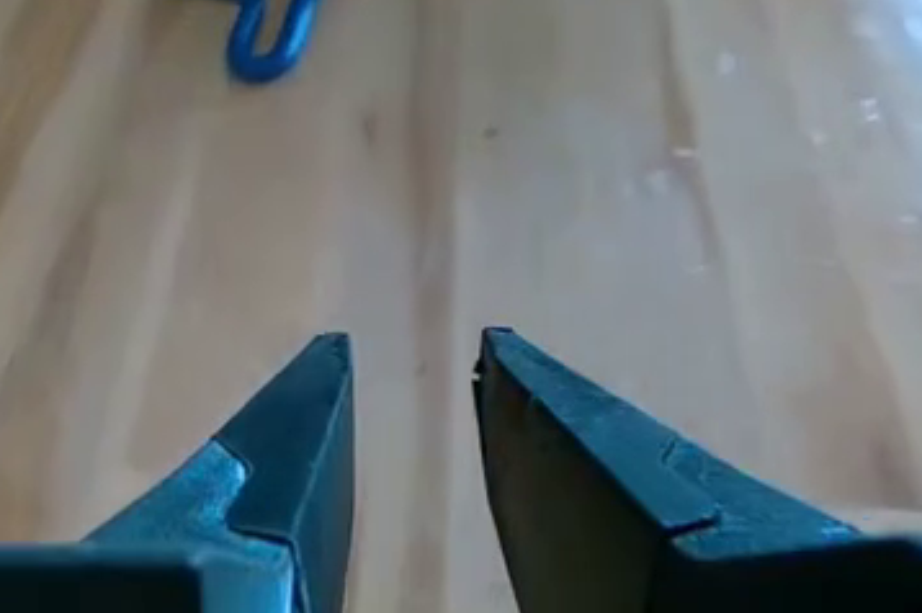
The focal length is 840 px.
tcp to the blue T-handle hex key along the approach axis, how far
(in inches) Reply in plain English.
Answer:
Moving straight along its axis, the tool tip reaches the level of the blue T-handle hex key after 8.5 inches.
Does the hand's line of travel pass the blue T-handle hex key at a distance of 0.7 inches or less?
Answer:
No.
